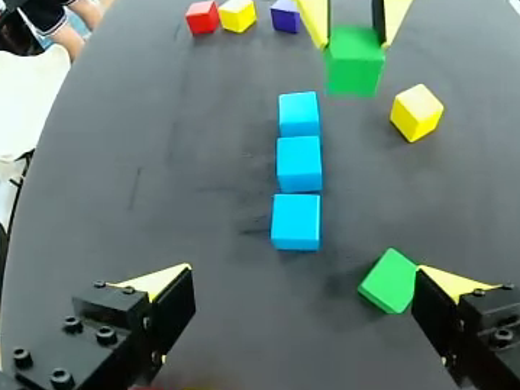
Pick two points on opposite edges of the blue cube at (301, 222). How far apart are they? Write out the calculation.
True size ≈ 2.9 cm
Endpoints: (273, 222), (319, 222)
Size in the image = 319 - 273 = 46 px
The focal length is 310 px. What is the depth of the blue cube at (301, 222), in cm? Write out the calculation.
Distance = focal length × true size / size in the image = 310 × 2.9 / 46 = 19.5 cm
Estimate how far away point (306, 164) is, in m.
0.208
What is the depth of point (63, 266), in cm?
20.3
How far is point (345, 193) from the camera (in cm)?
22.7
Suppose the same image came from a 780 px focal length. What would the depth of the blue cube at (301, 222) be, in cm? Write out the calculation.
Distance = focal length × true size / size in the image = 780 × 2.9 / 46 = 49.2 cm
